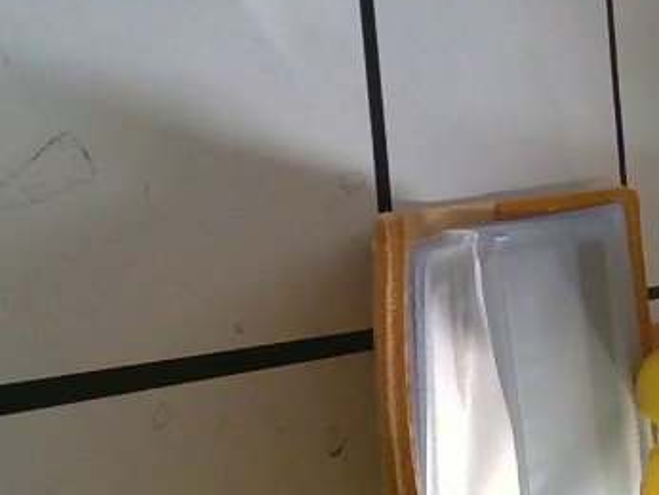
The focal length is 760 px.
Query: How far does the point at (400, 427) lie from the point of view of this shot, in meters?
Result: It's roughly 0.087 m from the lens.
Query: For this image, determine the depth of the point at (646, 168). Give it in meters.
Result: 0.225 m or so.
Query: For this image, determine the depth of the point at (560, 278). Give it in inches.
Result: Looks like 6.7 in.
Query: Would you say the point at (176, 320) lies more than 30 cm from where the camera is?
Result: No
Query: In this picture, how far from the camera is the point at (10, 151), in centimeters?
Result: That's 10.4 cm.
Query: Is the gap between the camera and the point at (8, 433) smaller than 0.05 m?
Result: No
